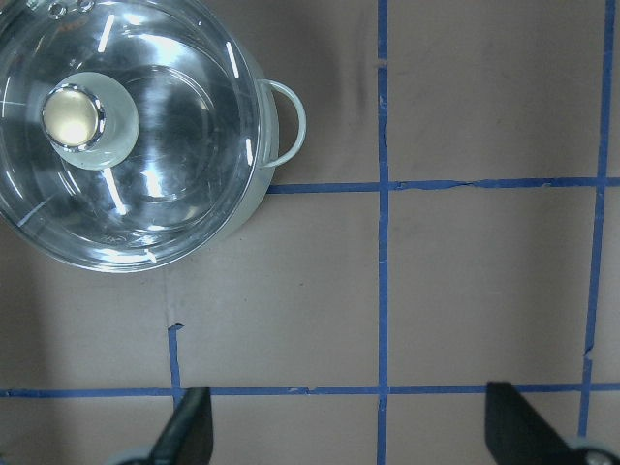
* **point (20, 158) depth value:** 39 centimeters.
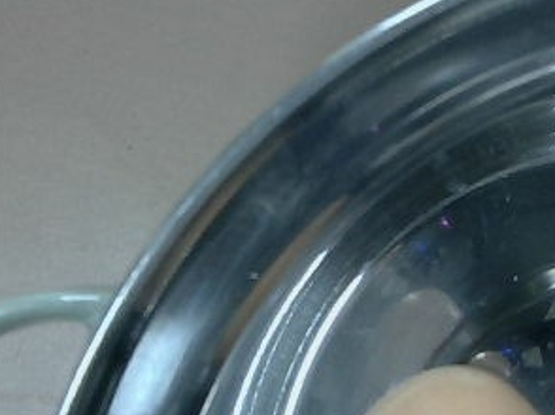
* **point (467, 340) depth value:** 21 centimeters.
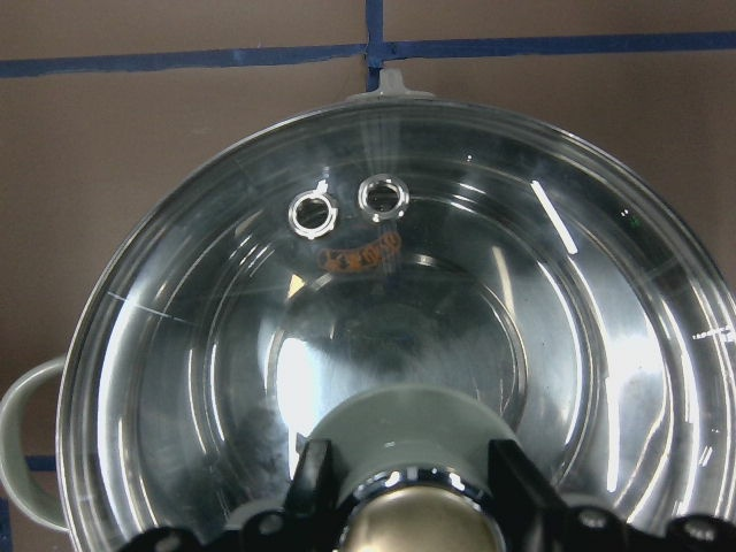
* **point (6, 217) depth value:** 31 centimeters.
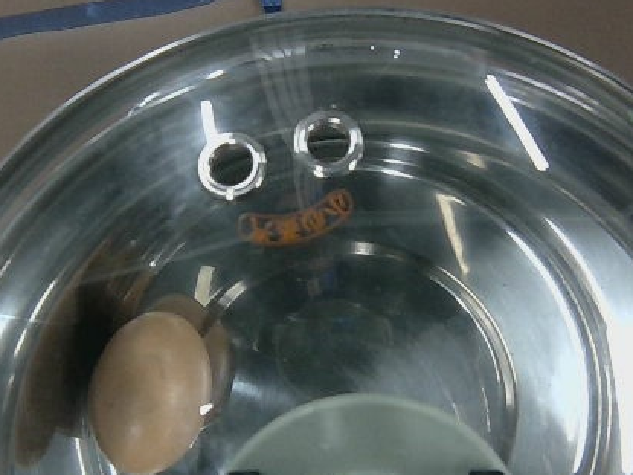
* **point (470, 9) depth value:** 31 centimeters.
